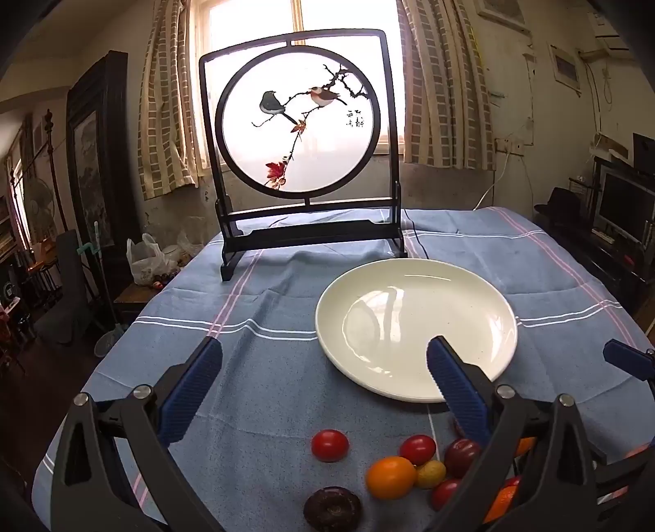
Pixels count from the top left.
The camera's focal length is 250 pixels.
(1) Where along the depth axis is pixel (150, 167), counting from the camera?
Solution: I'd estimate 0.865m.
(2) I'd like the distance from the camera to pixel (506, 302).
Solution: Somewhere near 0.266m.
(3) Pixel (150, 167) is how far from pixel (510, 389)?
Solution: Close to 1.266m.
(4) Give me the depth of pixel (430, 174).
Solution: It's roughly 1.044m from the lens.
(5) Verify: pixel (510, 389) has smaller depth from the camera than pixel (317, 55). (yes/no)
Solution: Yes
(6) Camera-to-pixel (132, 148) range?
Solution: It's about 1.029m away.
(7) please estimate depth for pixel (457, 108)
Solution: About 0.746m from the camera.
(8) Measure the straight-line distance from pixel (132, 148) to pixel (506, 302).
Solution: approx 1.737m
